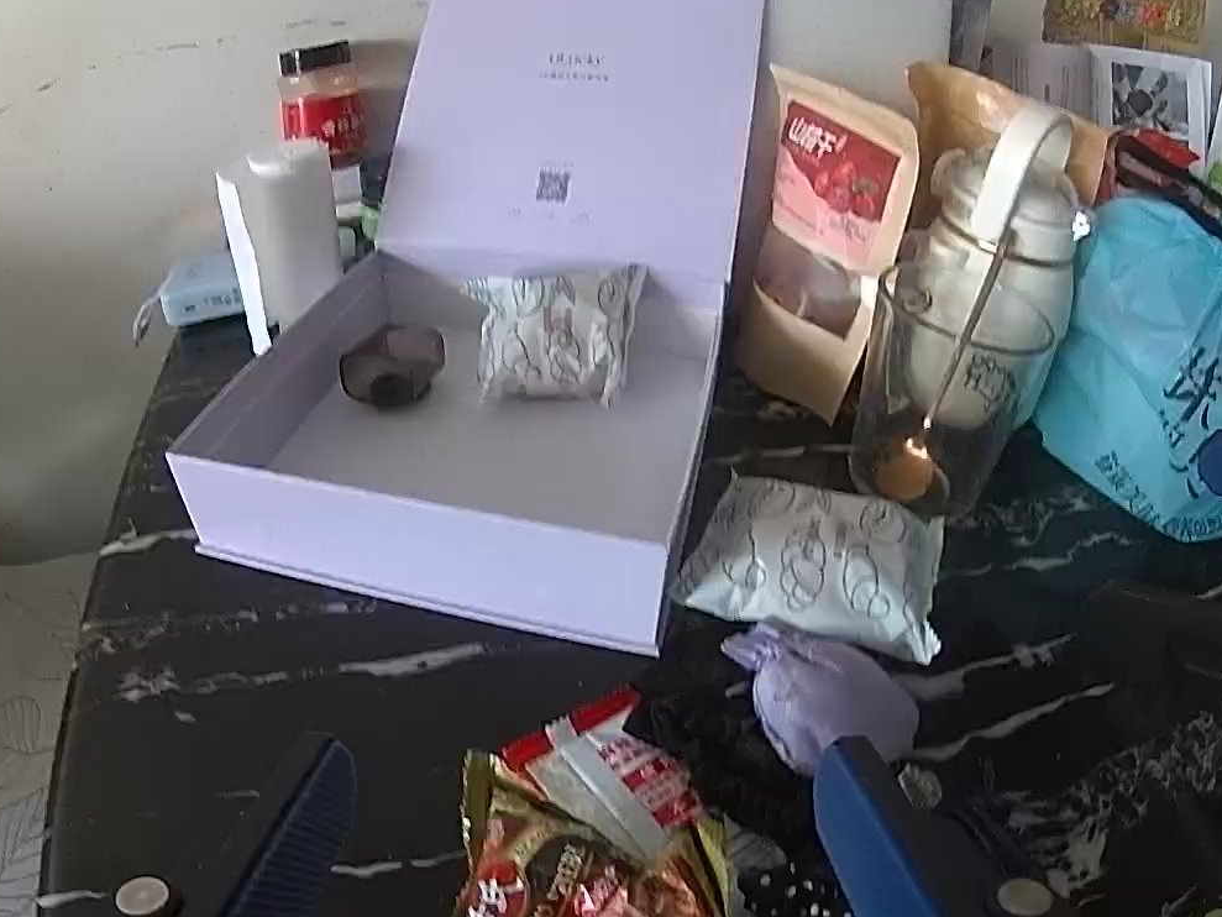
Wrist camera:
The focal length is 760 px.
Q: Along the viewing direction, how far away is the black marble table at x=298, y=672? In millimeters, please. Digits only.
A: 294
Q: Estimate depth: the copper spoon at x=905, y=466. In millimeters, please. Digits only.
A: 342
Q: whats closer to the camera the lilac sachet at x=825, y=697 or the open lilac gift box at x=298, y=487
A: lilac sachet
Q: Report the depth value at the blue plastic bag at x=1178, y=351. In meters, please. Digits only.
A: 0.294
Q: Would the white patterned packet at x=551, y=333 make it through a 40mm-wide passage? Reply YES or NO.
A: NO
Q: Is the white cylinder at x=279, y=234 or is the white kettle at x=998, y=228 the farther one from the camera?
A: white cylinder
